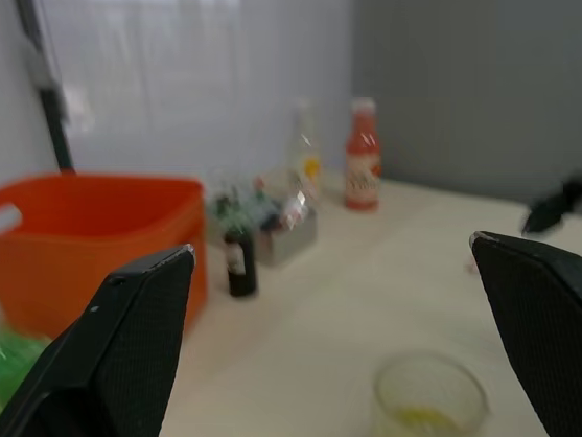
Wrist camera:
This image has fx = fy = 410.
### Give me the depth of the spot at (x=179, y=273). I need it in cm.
I'd say 9.2 cm.

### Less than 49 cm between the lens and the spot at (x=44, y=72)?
No

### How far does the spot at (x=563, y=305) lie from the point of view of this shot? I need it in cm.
Roughly 6.8 cm from the viewpoint.

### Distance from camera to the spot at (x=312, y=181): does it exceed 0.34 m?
Yes

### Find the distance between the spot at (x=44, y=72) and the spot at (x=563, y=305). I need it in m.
Roughly 0.772 m in a straight line.

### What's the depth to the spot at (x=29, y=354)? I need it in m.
Maybe 0.328 m.

